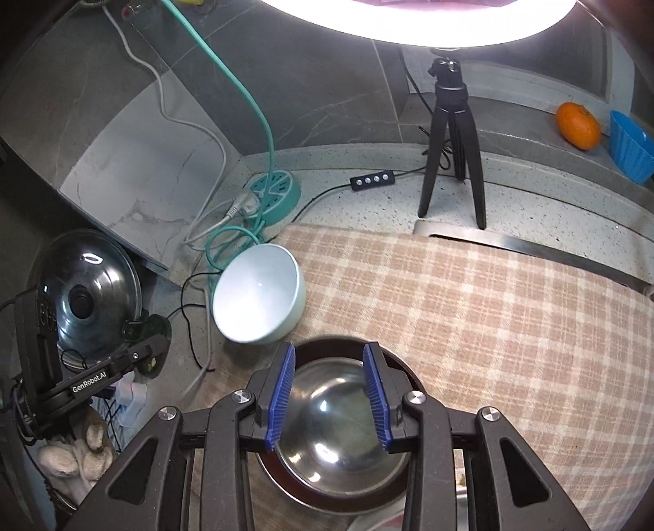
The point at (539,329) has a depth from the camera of 18.2 centimeters.
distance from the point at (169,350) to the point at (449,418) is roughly 48.1 centimeters
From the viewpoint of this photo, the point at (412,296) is 25.1 centimeters away.
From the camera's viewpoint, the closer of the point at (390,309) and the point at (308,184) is the point at (390,309).
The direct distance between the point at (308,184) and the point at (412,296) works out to 29.4 centimeters.
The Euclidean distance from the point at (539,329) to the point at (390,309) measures 16.3 centimeters.
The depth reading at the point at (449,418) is 6.5 centimeters.
